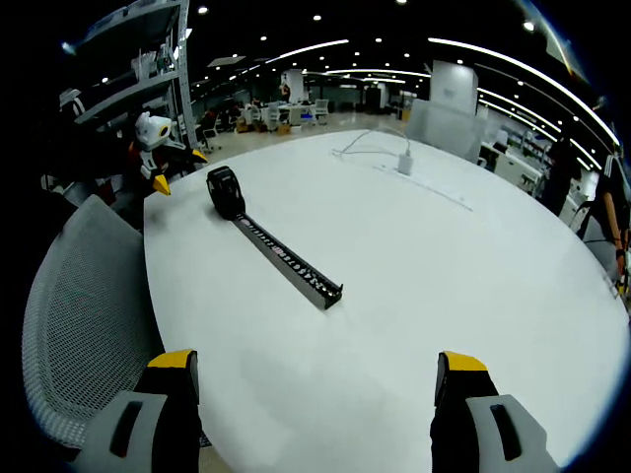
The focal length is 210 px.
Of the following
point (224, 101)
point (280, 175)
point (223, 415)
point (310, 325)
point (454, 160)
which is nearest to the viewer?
point (223, 415)

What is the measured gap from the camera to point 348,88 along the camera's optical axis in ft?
14.407

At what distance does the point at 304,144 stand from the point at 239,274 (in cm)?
54.9

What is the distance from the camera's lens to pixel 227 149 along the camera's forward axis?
3.119 m

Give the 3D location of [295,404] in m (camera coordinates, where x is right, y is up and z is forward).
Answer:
(-0.019, -0.124, 0.135)

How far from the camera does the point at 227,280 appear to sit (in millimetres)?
231

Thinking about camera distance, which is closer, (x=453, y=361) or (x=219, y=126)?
(x=453, y=361)

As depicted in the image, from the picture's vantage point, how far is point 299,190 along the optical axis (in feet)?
1.254

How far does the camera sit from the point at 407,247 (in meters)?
0.265

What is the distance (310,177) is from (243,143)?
145.91 inches

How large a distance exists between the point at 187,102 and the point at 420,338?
4.416 ft

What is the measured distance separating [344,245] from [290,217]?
10.3 centimetres

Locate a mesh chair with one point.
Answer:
[84, 324]

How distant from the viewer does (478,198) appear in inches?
15.05

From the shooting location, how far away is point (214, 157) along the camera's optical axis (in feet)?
9.345

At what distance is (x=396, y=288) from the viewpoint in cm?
21.9

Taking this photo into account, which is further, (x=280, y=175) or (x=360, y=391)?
(x=280, y=175)

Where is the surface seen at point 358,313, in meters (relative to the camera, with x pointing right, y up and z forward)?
(0.039, -0.063, 0.199)
